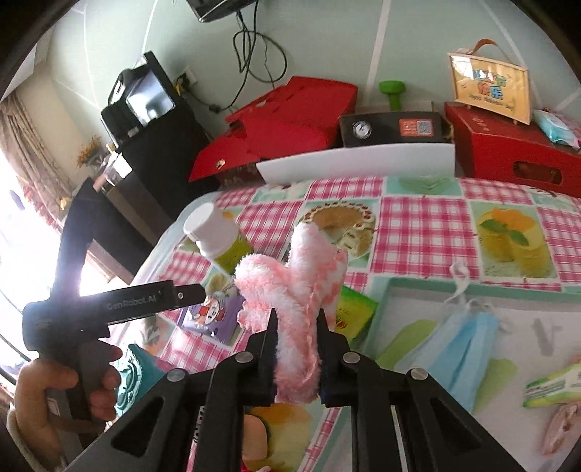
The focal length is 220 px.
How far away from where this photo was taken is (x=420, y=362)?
0.117m

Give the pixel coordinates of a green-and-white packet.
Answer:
[552,389]

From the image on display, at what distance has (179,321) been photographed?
11.46 inches

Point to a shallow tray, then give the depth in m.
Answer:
(429, 287), 0.167 m

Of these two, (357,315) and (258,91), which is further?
(258,91)

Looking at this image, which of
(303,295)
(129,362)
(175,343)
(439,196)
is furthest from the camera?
(175,343)

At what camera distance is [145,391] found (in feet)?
0.448

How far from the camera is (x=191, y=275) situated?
34.8cm

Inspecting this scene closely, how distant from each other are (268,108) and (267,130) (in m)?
0.070

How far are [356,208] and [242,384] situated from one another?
271 mm

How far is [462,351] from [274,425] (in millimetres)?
167

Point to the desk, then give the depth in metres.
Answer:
(418, 225), 0.237 metres

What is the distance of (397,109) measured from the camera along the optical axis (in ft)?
1.476

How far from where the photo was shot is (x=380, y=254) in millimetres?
235

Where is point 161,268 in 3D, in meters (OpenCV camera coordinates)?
(-0.273, 0.025, 0.398)

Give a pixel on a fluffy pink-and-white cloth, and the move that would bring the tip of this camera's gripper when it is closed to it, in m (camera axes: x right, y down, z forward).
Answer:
(291, 291), offset (-0.003, -0.019, -0.016)

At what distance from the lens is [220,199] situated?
0.475 meters

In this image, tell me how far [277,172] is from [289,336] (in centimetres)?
42.6

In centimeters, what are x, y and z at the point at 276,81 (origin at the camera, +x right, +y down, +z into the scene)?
(-5.5, -53.8, 53.3)

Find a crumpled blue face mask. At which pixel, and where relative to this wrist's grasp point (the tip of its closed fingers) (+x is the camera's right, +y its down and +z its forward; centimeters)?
(458,338), offset (11.9, 2.4, -0.6)

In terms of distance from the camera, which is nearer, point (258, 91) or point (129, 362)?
point (129, 362)

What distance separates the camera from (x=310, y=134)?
1.201 ft
